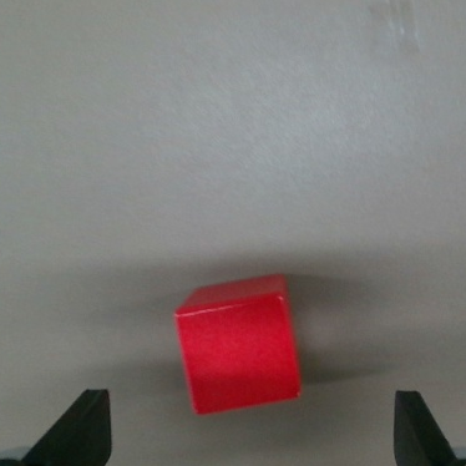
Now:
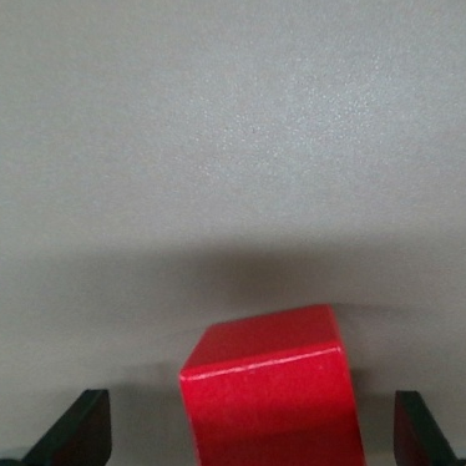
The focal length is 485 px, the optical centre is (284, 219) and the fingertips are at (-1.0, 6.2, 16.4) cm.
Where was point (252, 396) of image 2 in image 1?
[223, 328]
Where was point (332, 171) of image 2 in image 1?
[285, 178]
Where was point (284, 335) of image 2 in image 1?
[247, 290]
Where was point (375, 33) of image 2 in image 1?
[319, 81]
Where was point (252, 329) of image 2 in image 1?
[225, 288]
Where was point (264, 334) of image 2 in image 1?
[234, 290]
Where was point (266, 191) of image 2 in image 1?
[238, 192]
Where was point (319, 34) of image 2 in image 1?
[278, 80]
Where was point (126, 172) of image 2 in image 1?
[137, 177]
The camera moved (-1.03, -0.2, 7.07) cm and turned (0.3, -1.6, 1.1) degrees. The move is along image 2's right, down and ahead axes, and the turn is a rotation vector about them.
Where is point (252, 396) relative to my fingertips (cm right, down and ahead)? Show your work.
Same point in image 1: (223, 328)
Lens distortion: small
Without the rotation = (223, 328) rotated by (-0.3, 1.6, -1.1) degrees = (239, 331)
Shift in y = 331 − 396 = -65 px
Pixels from centre = 331 − 219 = 112 px
Depth = (focal length × move down − pixels from centre × move ahead) / shift = (485 × (-0.2) − 112 × 7.07) / (-65) = (-97 − 791.84) / (-65) = -888.84 / (-65) = 13.7 cm
Right of the camera = (x − centre x) × depth / focal length = (252 − 284) × 13.7 / 485 = -0.9 cm
Down from the camera = (y − centre y) × depth / focal length = (396 − 219) × 13.7 / 485 = 5.0 cm
From the fingertips = (right, down, depth) − fingertips = (-0.9, 5.0, 13.7) − (-1.0, 6.2, 16.4) = (0.1, -1.2, -2.7) cm
Between the fingers? maybe
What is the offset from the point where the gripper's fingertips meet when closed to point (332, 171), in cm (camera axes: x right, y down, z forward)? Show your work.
Same point in image 1: (285, 178)
Lens distortion: small
Without the rotation = (285, 178) rotated by (-0.3, 1.6, -1.1) degrees = (298, 180)
Shift in x = 298 − 332 = -34 px
Pixels from centre = 298 − 284 = 14 px
Depth = (focal length × move right − pixels from centre × move ahead) / shift = (485 × (-1.03) − 14 × 7.07) / (-34) = (-499.55 − 98.98) / (-34) = -598.53 / (-34) = 17.6 cm
Right of the camera = (x − centre x) × depth / focal length = (332 − 284) × 17.6 / 485 = 1.7 cm
Down from the camera = (y − centre y) × depth / focal length = (171 − 219) × 17.6 / 485 = -1.7 cm
From the fingertips = (right, down, depth) − fingertips = (1.7, -1.7, 17.6) − (-1.0, 6.2, 16.4) = (2.7, -7.9, 1.2) cm
Between the fingers? no
